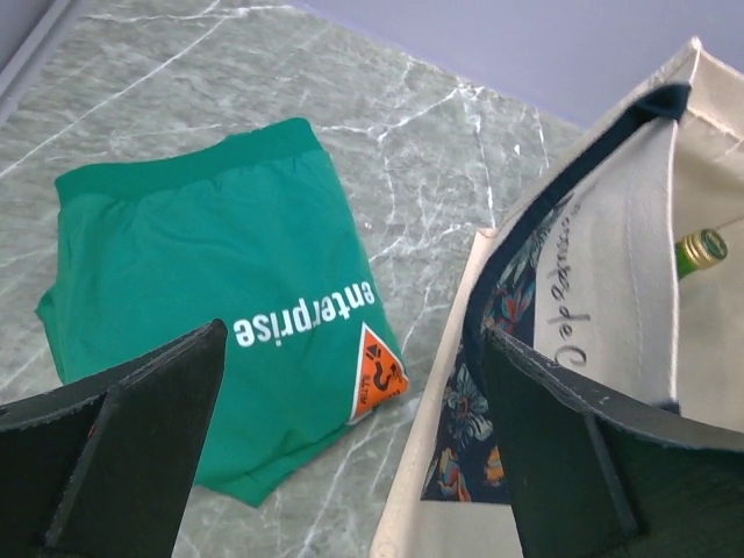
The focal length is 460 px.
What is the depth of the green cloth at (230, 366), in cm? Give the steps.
Actual size: about 27.1 cm
Endpoints: (158, 161), (273, 488)
Apparent size = sqrt((273 - 158)^2 + (488 - 161)^2) = 347 px
Depth = focal length * actual size / apparent size = 460 * 27.1 / 347 = 35.9 cm
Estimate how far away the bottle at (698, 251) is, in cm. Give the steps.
Actual size: about 2.7 cm
Endpoints: (691, 234), (705, 269)
Apparent size = sqrt((705 - 691)^2 + (269 - 234)^2) = 38 px
Depth = focal length * actual size / apparent size = 460 * 2.7 / 38 = 32.7 cm
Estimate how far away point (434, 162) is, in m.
0.52
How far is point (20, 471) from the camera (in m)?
0.06
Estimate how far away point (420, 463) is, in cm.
37.0
